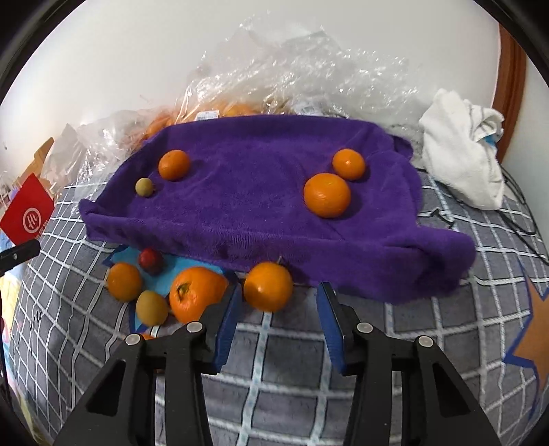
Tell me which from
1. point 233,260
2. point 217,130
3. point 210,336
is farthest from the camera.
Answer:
point 217,130

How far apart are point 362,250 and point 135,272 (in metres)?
0.174

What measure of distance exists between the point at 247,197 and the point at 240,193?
11mm

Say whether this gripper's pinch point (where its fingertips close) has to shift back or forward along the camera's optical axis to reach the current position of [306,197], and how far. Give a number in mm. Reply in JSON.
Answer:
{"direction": "forward", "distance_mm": 44}

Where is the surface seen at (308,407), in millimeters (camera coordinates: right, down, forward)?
(18, 105, 95)

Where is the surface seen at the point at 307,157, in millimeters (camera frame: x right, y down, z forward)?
(34, -91, 238)

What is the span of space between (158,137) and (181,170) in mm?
115

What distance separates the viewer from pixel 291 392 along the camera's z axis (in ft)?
0.336

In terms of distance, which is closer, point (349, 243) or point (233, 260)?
point (349, 243)

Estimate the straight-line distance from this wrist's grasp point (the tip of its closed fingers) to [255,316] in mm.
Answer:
28

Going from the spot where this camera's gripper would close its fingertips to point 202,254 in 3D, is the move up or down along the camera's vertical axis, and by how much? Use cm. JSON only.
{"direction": "up", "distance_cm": 2.1}

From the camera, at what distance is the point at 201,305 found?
11.4cm

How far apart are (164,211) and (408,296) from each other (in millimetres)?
240

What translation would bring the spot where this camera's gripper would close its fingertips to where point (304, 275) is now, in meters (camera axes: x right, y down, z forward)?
(0.016, -0.008, 0.014)

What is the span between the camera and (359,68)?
246 mm

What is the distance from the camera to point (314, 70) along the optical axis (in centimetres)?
27.2

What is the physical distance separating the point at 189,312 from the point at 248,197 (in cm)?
12.5

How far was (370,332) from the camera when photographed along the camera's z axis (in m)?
0.070

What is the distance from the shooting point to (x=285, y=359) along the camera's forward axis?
0.117m

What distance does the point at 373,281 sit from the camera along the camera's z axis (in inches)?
5.01

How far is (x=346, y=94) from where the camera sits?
0.924 ft

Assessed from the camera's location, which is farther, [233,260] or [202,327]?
[233,260]

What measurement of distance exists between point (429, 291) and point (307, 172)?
0.542 feet

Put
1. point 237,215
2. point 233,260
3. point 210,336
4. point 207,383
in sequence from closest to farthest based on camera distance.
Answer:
point 210,336 → point 207,383 → point 233,260 → point 237,215

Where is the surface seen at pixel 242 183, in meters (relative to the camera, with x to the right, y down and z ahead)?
(-0.038, -0.054, 0.219)

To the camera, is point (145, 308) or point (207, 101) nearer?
point (145, 308)

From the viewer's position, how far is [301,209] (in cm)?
18.7
